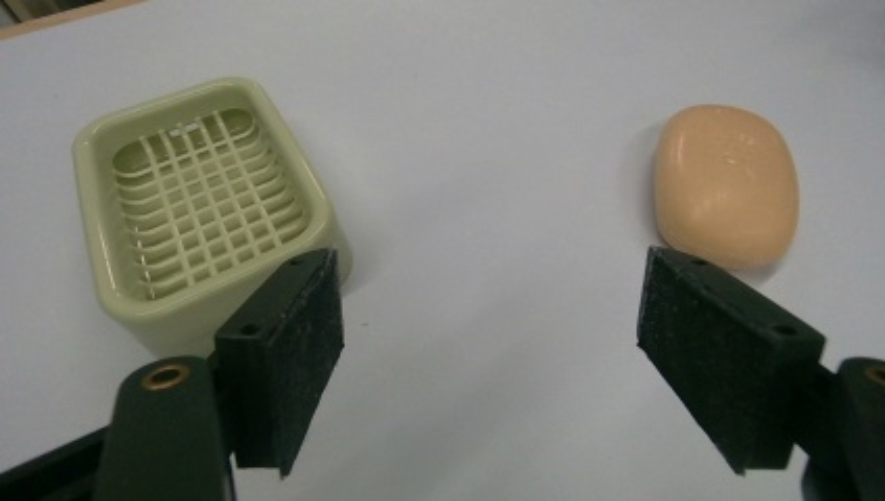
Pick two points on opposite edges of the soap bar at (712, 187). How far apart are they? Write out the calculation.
True span ≈ 5.8 cm
Opposite edges: (654, 187), (798, 187)
Apparent span = 798 - 654 = 144 px
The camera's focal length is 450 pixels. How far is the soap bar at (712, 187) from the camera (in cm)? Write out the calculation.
Depth = focal length × true span / apparent span = 450 × 5.8 / 144 = 18.1 cm
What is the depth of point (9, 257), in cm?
20.0
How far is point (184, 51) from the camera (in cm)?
29.3
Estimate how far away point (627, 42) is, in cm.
28.7
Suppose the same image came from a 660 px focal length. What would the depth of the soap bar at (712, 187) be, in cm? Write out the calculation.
Depth = focal length × true span / apparent span = 660 × 5.8 / 144 = 26.6 cm
